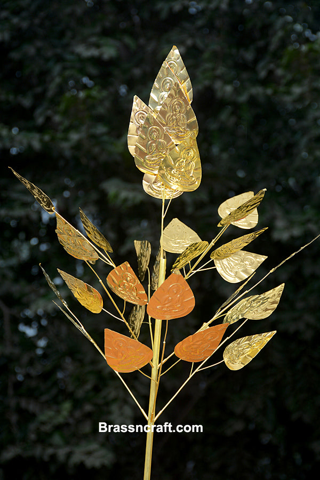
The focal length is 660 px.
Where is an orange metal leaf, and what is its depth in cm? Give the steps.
Pixel: (200, 344)
Edges: (178, 357), (228, 325)
Size in pixels = √((228 − 178)² + (357 − 325)²) = 59 px
Physical size ≈ 7.0 cm
Depth = focal length × physical size ÷ size in pixels = 660 × 7.0 ÷ 59 = 78.3 cm
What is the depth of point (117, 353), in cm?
76.3
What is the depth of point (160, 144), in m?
0.812
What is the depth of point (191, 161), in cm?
81.6
